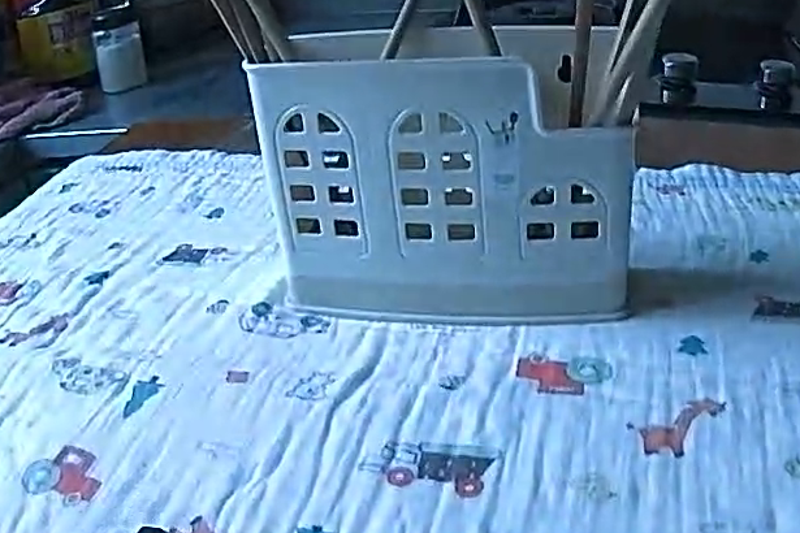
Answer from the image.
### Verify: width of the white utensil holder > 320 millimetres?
no

